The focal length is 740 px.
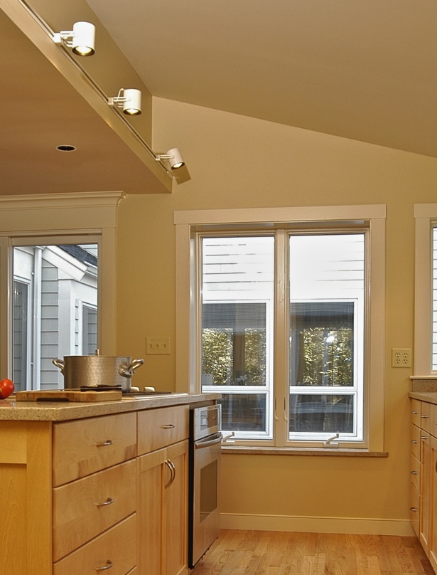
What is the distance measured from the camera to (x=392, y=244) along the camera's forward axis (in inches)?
175

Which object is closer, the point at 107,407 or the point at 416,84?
the point at 107,407

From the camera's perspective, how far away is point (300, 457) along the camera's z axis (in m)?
4.41

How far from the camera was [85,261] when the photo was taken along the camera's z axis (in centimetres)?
472

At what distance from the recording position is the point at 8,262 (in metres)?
4.69

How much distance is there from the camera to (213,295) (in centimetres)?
472

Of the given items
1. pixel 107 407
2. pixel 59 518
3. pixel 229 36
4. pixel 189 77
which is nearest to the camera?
pixel 59 518

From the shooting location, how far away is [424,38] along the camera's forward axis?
301 centimetres

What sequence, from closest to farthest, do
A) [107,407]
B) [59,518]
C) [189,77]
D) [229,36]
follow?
[59,518], [107,407], [229,36], [189,77]

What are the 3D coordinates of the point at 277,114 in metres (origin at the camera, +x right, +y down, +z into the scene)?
(0.34, -0.99, 4.40)

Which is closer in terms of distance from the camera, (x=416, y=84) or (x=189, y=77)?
(x=416, y=84)

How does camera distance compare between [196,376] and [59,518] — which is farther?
[196,376]

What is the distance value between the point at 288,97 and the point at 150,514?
2.44 metres

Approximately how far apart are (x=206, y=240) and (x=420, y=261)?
131 centimetres

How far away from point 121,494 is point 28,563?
21.8 inches

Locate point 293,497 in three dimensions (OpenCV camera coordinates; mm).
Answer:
(456, 1268, 4401)

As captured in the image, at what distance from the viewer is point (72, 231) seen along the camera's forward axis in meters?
4.66

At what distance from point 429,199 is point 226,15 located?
72.5 inches

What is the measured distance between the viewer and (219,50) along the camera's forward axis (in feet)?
11.8

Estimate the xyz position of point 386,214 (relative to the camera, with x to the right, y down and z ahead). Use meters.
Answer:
(0.99, -0.43, 4.46)

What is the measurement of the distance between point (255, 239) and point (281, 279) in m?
0.31

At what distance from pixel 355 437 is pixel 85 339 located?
5.88 feet

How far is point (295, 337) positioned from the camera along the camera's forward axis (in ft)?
15.1
